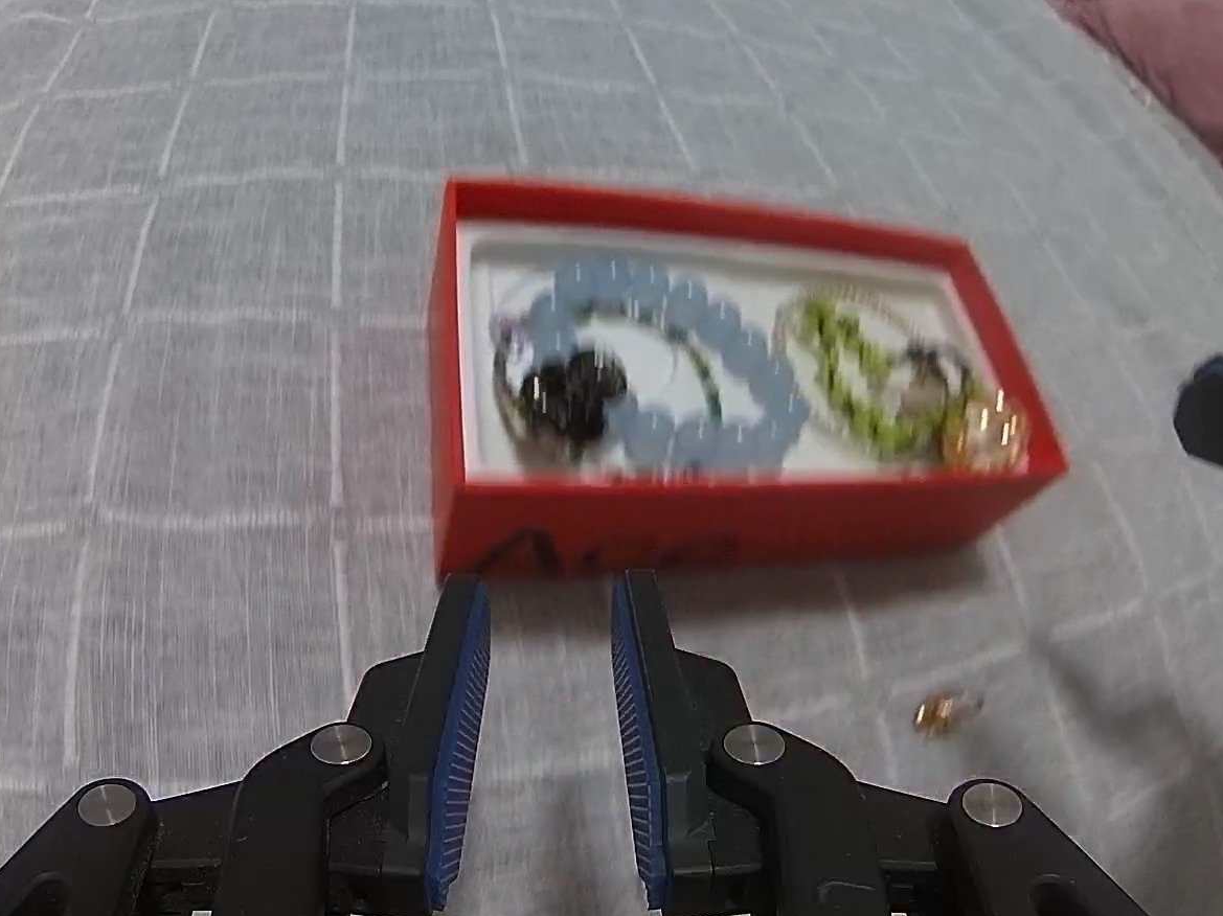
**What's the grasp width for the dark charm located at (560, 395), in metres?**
around 0.022 m

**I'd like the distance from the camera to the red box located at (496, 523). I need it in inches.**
around 6.5 in

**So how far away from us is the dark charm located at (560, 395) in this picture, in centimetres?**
around 19.0 cm

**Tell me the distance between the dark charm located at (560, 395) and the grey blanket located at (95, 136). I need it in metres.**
around 0.216 m

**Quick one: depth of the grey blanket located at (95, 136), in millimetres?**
around 245 mm

